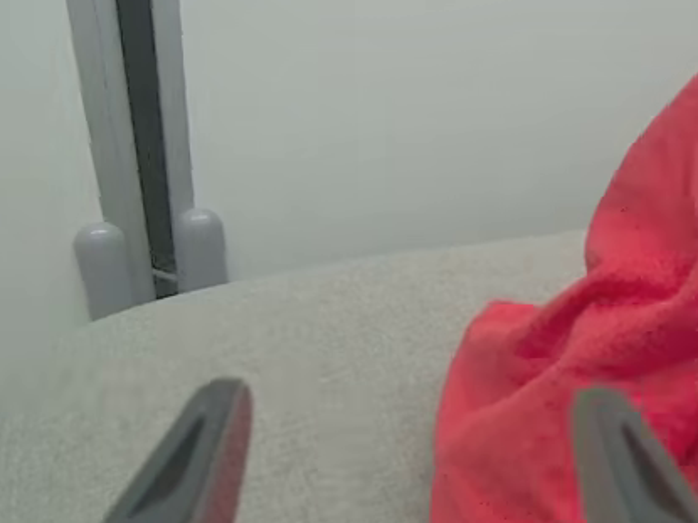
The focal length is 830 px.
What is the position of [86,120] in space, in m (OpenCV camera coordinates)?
(-0.194, -0.103, 0.644)

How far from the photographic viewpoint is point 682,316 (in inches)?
7.25

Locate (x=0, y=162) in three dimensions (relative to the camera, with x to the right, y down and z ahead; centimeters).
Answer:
(-25.5, -7.1, 63.6)

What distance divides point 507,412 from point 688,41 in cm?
66.9

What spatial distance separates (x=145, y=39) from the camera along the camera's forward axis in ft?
2.066

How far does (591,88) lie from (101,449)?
0.598 meters

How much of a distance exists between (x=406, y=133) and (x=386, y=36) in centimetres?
8.9

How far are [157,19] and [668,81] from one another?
1.548 ft

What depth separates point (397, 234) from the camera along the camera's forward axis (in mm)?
791

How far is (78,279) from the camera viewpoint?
70.7 cm

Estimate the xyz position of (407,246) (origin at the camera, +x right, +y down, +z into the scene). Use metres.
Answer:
(0.057, -0.014, 0.801)

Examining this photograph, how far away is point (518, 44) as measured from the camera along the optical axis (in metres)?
0.723

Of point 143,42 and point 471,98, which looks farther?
point 471,98

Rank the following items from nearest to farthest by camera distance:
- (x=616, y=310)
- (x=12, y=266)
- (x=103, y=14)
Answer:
(x=616, y=310), (x=103, y=14), (x=12, y=266)

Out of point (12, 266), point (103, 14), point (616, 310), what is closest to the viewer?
point (616, 310)

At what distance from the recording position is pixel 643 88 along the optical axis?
78.5cm

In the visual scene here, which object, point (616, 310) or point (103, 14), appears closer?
point (616, 310)

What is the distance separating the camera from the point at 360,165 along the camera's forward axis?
0.740 metres

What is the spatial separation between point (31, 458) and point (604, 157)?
64.3 centimetres

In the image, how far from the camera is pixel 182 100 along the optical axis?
2.167 ft

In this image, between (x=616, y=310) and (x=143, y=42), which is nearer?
(x=616, y=310)

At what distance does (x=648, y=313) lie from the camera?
192 millimetres

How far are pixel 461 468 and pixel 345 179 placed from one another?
53.1 cm
